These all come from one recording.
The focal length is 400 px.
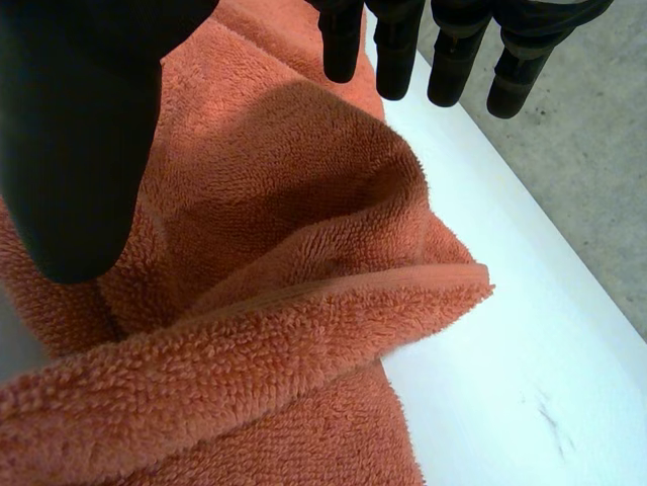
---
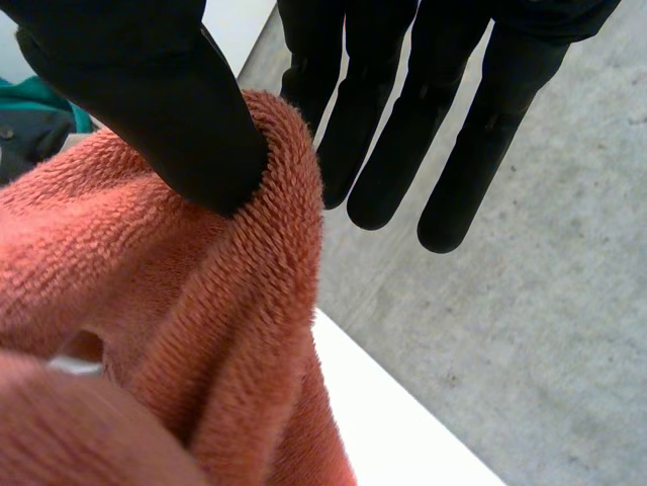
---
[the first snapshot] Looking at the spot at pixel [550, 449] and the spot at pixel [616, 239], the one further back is the spot at pixel [616, 239].
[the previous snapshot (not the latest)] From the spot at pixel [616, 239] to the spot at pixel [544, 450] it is 0.42 metres.
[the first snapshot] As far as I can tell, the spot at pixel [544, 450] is 0.25 metres from the camera.
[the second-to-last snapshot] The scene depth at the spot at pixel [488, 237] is 0.37 metres.
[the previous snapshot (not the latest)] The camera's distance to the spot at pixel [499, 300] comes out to 0.32 metres.
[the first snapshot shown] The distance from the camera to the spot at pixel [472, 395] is 0.23 metres.
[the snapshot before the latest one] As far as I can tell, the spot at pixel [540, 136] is 0.57 metres from the camera.
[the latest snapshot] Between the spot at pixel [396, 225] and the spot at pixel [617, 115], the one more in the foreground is the spot at pixel [617, 115].
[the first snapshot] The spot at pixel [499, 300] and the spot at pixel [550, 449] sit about 0.11 metres from each other.
